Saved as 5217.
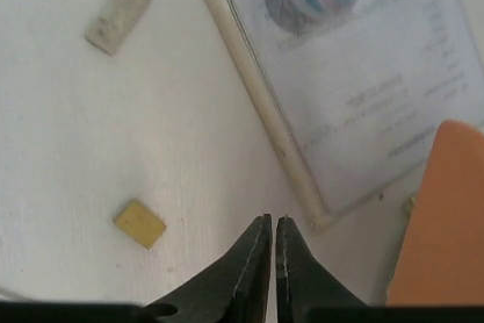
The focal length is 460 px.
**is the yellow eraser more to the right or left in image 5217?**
left

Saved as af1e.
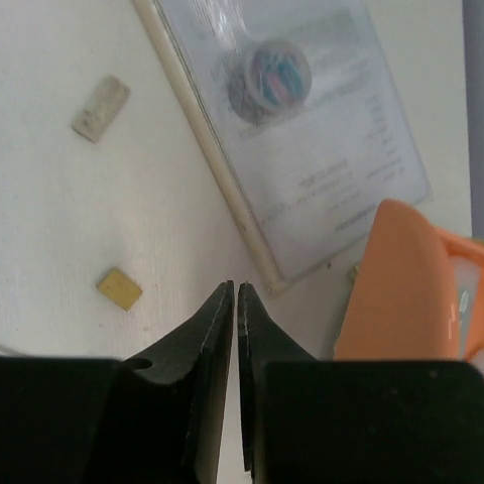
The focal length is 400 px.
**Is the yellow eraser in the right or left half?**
left

